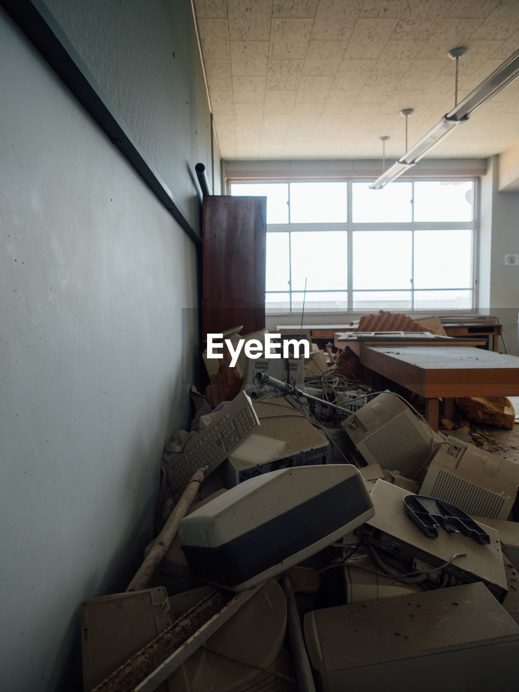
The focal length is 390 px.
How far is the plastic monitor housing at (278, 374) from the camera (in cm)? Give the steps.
Edges: (243, 378), (304, 378)
Real size ≈ 32.3 cm
Apparent size = 304 − 243 = 61 px
Depth = focal length × real size ÷ apparent size = 390 × 32.3 ÷ 61 = 206.5 cm
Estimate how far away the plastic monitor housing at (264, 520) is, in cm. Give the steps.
Edges: (189, 568), (362, 476)
Real size ≈ 39.5 cm
Apparent size = √((362 − 189)² + (568 − 476)²) = 196 px
Depth = focal length × real size ÷ apparent size = 390 × 39.5 ÷ 196 = 78.6 cm
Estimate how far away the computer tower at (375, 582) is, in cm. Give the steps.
Edges: (346, 600), (420, 588)
Real size ≈ 18.2 cm
Apparent size = √((420 − 346)² + (600 − 588)²) = 75 px
Depth = focal length × real size ÷ apparent size = 390 × 18.2 ÷ 75 = 94.6 cm
